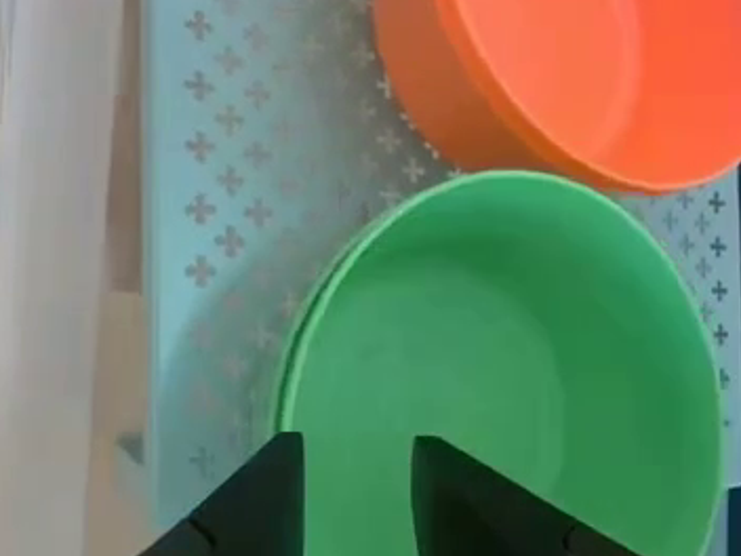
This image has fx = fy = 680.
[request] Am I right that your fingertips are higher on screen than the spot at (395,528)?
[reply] yes
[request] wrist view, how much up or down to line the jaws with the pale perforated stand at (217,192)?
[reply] up: 3.1 cm
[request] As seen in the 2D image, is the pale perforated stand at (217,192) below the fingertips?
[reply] no
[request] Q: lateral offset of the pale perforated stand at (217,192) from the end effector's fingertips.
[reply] left: 3.1 cm
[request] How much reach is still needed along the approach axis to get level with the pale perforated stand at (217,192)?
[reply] 8.3 cm
